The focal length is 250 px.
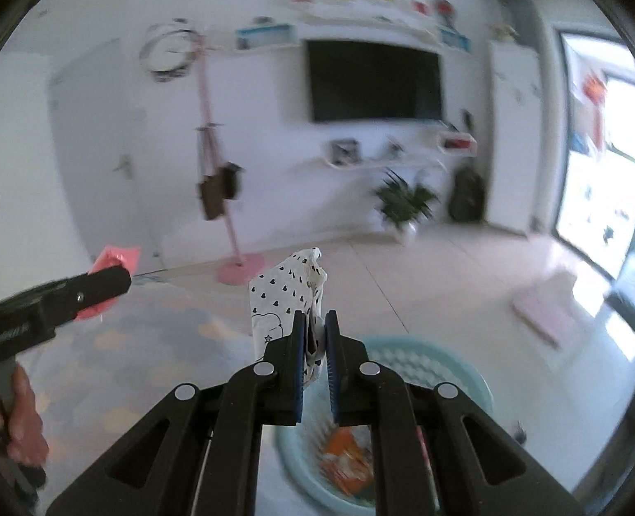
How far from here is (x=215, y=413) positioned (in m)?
0.07

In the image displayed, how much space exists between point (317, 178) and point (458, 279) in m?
1.17

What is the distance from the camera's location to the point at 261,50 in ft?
3.96

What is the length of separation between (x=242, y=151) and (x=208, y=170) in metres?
0.29

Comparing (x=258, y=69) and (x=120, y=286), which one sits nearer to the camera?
(x=120, y=286)

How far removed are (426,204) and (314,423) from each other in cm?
161.9

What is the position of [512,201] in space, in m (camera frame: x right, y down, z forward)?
(1.688, -0.491, 1.676)

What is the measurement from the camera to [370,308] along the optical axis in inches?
51.33

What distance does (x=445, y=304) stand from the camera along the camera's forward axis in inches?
48.93

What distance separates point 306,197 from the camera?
1.80 m

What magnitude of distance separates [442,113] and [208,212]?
184.0cm

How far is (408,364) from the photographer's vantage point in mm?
349

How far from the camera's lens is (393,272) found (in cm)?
154.4

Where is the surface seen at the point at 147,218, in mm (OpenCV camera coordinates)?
(-1315, -311, 1628)

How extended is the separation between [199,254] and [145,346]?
1.76 meters

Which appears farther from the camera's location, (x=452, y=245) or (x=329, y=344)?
(x=452, y=245)

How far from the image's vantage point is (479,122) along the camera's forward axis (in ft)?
5.49

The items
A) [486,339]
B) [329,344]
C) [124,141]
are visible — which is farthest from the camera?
[124,141]

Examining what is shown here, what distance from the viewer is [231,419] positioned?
2.22 inches

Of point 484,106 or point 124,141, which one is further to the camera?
point 484,106

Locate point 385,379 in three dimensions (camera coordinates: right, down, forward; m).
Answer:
(0.022, 0.040, 0.074)

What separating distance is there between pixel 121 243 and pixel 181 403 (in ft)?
7.50

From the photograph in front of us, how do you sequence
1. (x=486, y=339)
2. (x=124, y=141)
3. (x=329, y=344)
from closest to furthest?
(x=329, y=344)
(x=486, y=339)
(x=124, y=141)
